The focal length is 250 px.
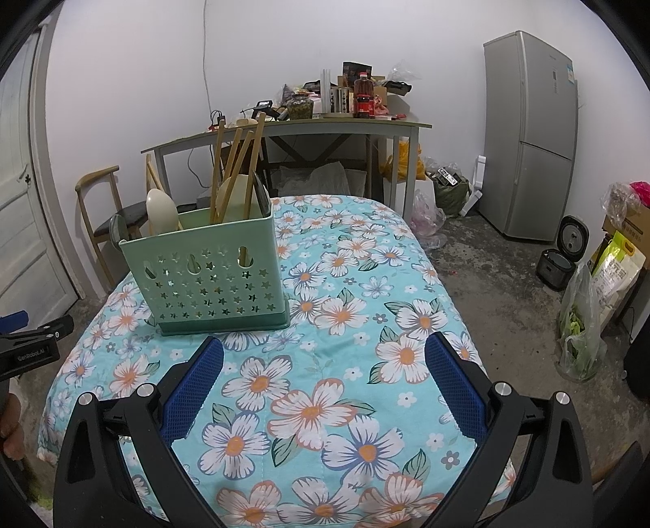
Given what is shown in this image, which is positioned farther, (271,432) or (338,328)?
(338,328)

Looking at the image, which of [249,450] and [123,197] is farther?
[123,197]

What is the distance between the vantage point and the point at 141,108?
44.29 inches

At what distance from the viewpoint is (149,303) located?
0.851 ft

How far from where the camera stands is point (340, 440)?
0.180 metres

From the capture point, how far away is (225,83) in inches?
67.27

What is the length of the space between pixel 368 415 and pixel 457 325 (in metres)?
0.167

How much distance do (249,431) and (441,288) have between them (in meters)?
0.323

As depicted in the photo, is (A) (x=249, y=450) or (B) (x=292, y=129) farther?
(B) (x=292, y=129)

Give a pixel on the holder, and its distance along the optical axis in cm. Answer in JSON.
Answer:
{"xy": [211, 275], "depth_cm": 25.2}

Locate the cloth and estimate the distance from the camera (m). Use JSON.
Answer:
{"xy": [366, 308], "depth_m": 0.318}

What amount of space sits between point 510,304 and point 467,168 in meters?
1.438

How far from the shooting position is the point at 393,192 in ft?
4.533

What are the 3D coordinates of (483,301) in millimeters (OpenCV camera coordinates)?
(777, 157, 1025)

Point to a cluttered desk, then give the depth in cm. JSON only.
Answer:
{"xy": [304, 126], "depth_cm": 76.5}

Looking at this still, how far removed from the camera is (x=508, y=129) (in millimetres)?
1253

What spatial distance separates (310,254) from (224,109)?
87.56 inches

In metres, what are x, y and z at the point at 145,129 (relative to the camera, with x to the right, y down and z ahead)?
(-1.250, -0.983, 1.228)

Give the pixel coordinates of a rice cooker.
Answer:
(563,256)

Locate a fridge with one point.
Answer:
(531, 134)

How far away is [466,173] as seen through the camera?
1875mm

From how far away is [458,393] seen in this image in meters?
0.074
